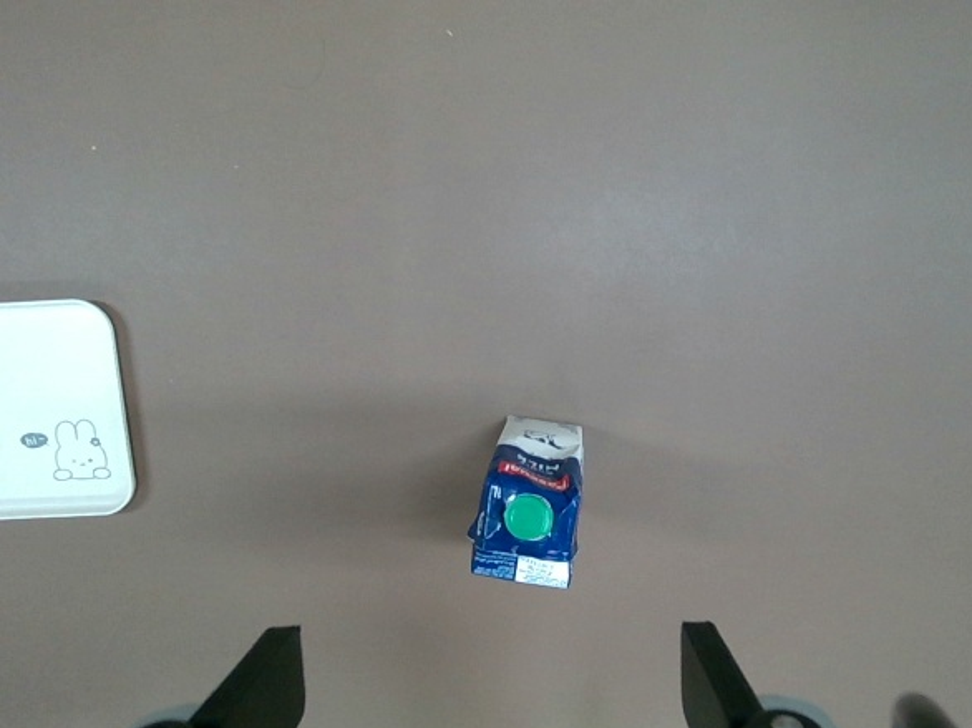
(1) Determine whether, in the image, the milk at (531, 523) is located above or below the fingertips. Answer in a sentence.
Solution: In the image, the milk at (531, 523) is above the fingertips.
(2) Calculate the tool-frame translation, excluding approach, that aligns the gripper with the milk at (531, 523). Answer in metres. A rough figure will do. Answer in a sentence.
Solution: The alignment correction needed for the milk at (531, 523) in the tool frame is 0.01 m to the right and 0.06 m down.
